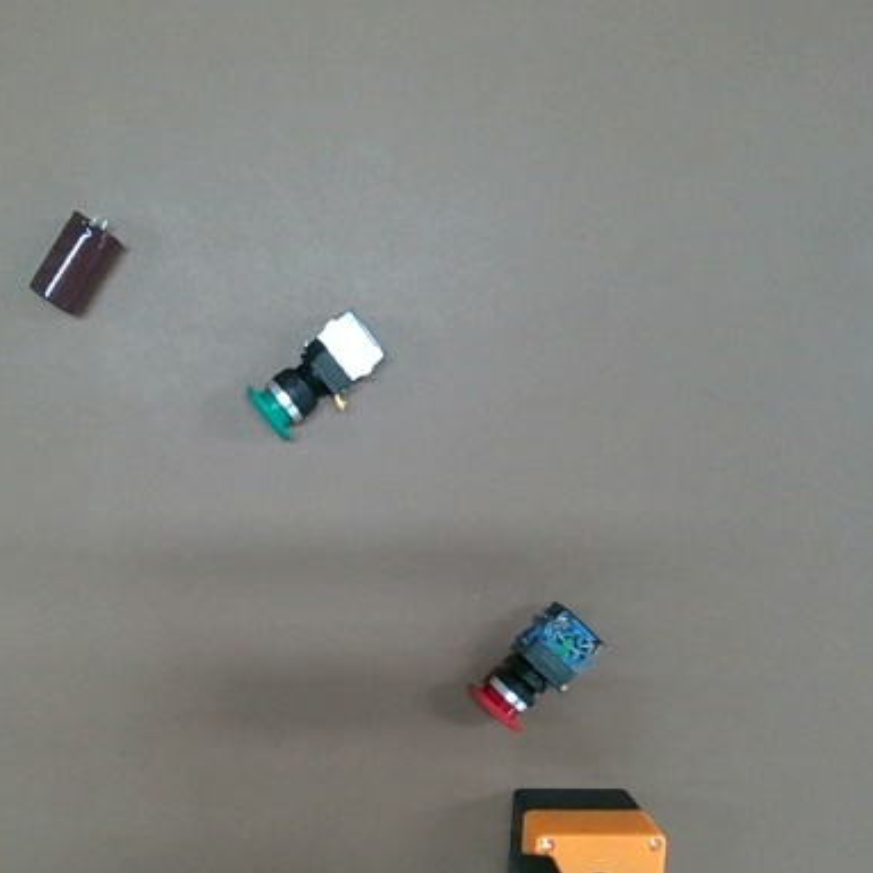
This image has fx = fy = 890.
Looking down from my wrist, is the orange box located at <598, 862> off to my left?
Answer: No.
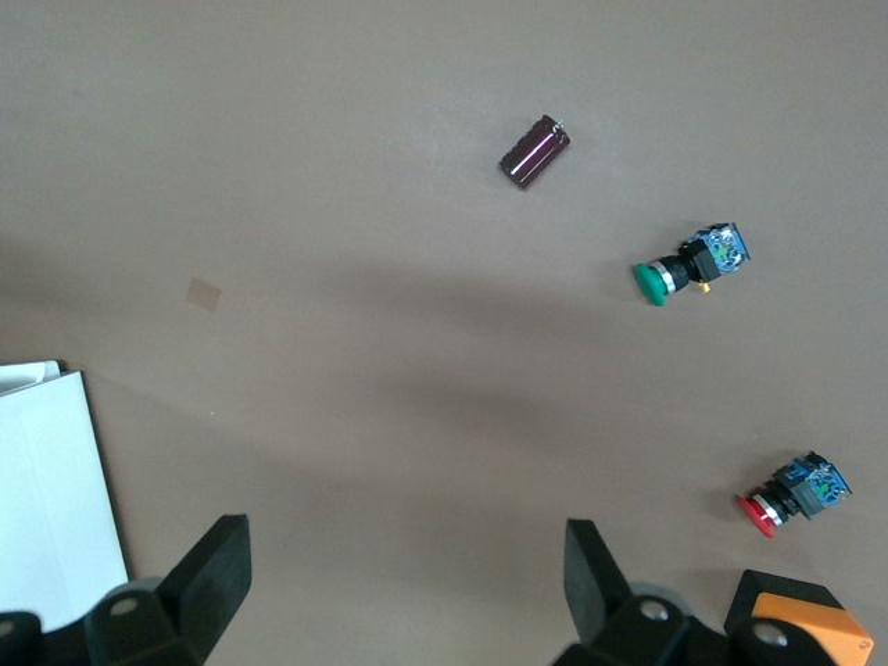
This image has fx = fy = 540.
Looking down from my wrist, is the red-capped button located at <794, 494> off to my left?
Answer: No.
